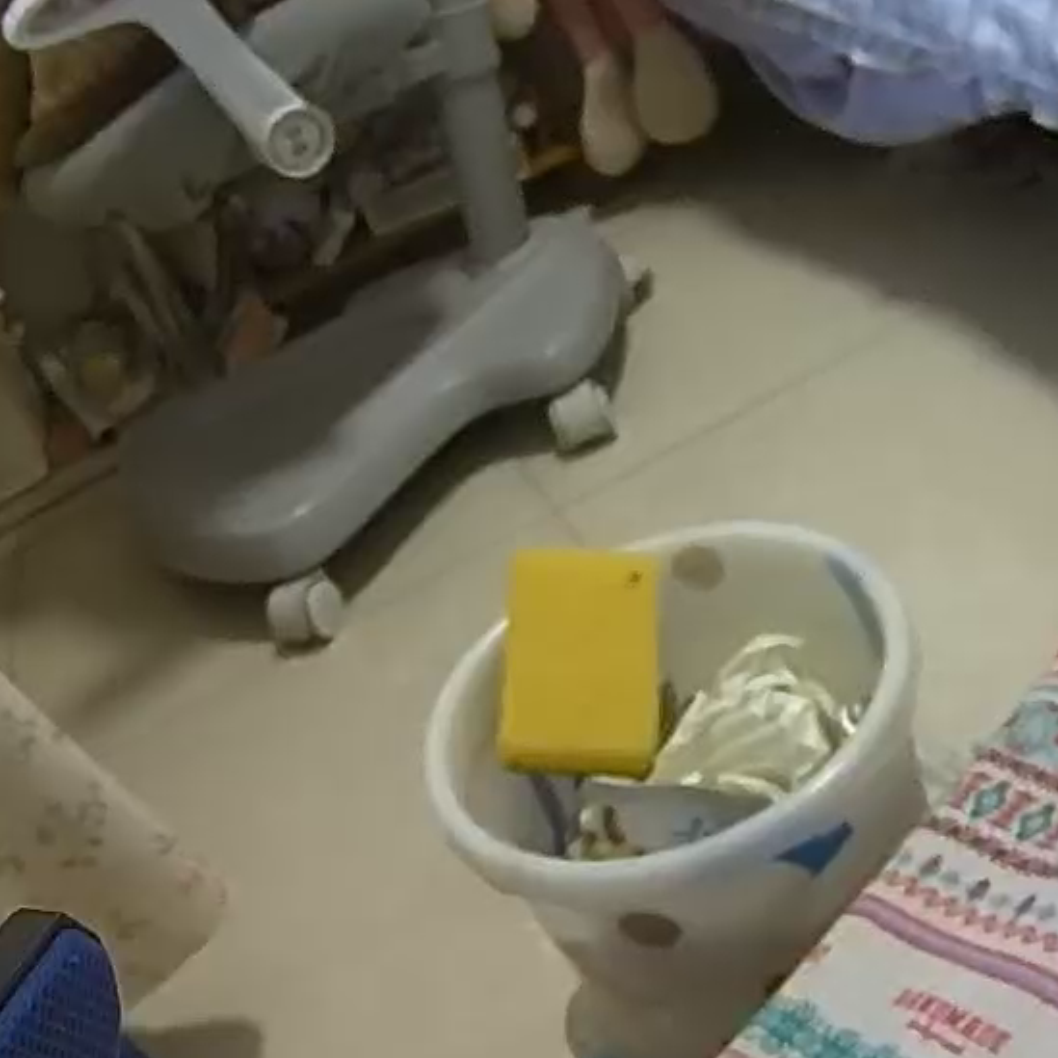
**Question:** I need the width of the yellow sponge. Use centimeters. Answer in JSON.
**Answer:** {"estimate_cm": 6.0}

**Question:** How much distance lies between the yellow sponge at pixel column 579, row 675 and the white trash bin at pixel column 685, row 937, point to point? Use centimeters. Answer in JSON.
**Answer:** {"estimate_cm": 11.5}

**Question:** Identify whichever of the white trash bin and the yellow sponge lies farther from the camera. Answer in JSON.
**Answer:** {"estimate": "yellow sponge"}

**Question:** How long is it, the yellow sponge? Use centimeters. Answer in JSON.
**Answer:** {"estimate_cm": 9.0}

